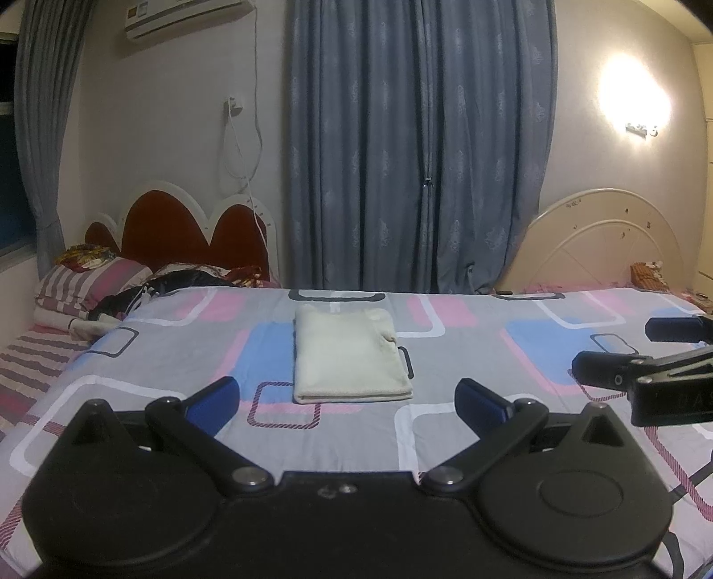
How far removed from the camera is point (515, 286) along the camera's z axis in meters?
1.775

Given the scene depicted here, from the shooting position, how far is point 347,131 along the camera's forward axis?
4.879 feet

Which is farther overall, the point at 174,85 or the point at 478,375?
the point at 174,85

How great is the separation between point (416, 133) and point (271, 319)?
128.8 centimetres

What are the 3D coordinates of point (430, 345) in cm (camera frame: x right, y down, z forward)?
(16.3, 8.8, 65.8)

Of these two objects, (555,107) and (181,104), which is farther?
(181,104)

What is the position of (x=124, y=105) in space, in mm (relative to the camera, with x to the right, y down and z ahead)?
(-1458, -1273, 1487)

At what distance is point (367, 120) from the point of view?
1454mm

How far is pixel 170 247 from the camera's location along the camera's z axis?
5.676ft

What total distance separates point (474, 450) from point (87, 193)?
2.546 m

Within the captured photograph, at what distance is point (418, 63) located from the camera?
4.403ft

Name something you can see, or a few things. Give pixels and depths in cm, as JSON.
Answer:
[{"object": "patterned bedsheet", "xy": [468, 356], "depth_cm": 61.6}]

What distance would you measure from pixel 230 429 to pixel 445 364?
0.394 m

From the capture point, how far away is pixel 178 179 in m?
1.661

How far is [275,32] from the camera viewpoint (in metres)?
1.359

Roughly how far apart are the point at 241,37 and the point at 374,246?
1.470 metres

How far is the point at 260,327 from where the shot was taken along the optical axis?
0.713m

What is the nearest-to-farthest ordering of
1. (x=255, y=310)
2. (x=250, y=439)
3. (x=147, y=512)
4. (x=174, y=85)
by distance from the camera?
(x=147, y=512)
(x=250, y=439)
(x=255, y=310)
(x=174, y=85)
